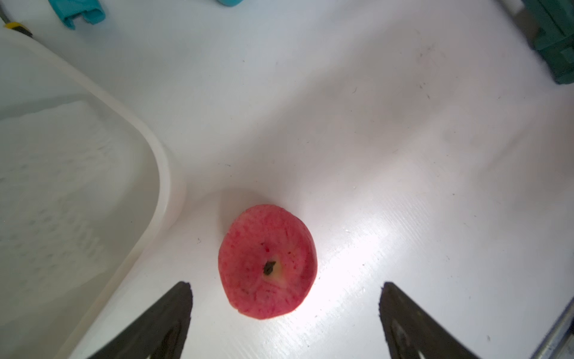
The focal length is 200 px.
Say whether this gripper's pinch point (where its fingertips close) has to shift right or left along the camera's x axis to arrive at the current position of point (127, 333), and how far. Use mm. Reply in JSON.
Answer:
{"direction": "left", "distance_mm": 52}

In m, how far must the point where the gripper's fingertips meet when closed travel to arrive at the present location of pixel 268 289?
0.036

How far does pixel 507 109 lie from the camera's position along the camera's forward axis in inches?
9.02

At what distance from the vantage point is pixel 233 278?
0.127 m

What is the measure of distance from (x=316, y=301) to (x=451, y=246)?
0.497 feet

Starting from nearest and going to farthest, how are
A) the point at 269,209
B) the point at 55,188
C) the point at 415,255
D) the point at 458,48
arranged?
the point at 269,209 → the point at 55,188 → the point at 415,255 → the point at 458,48

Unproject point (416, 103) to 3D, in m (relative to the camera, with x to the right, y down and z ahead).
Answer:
(0.140, -0.076, 0.215)

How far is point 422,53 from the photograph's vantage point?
0.723 feet

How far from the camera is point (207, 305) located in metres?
0.176

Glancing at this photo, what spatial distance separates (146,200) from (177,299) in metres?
0.122

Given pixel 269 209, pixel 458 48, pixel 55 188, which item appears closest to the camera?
pixel 269 209

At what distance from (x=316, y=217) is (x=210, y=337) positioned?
0.444 ft

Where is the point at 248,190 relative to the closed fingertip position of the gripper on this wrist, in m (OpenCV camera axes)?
(-0.035, -0.040, 0.091)

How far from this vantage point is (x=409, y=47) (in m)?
0.219

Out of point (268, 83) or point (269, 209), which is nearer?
point (269, 209)

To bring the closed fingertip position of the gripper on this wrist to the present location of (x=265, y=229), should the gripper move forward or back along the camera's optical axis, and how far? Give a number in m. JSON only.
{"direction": "forward", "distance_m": 0.035}

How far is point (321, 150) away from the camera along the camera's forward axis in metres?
0.198

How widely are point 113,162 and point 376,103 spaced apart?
0.832 ft

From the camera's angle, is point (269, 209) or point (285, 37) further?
point (285, 37)

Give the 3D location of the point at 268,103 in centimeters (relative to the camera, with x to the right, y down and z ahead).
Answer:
(-1.7, -6.8, 19.5)

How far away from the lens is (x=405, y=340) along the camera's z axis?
0.255 ft

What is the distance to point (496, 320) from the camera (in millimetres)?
210

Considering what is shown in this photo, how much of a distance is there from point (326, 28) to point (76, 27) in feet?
0.758

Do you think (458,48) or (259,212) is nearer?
(259,212)

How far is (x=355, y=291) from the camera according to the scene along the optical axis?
7.60 inches

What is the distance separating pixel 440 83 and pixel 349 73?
106mm

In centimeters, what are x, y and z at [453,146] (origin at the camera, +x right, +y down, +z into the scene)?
(18.2, -3.2, 21.7)
